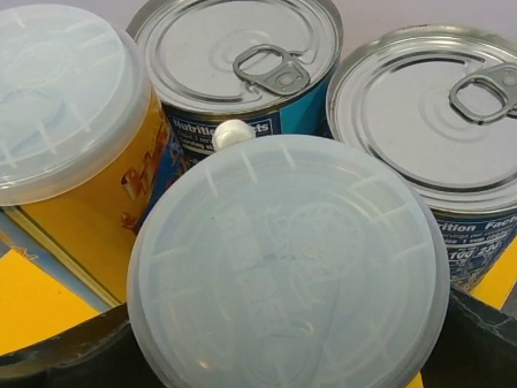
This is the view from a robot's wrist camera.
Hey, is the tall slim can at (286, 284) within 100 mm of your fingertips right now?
yes
